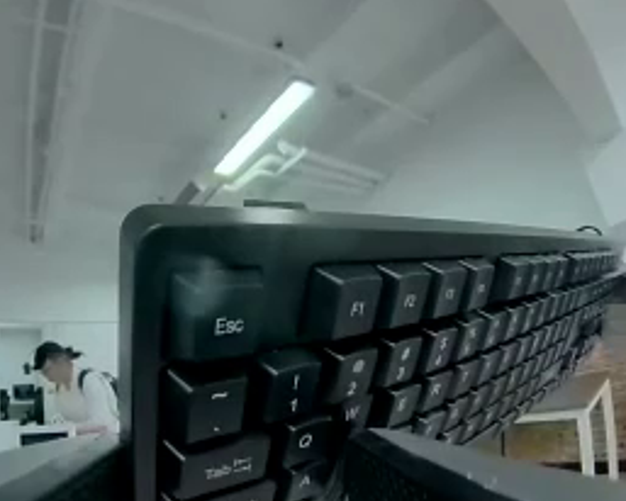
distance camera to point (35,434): 1.558 meters.
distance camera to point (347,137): 3.676 meters.
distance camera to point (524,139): 2.823 meters.
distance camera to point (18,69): 2.178 meters.
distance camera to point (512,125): 2.895 meters.
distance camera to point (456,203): 3.262 meters.
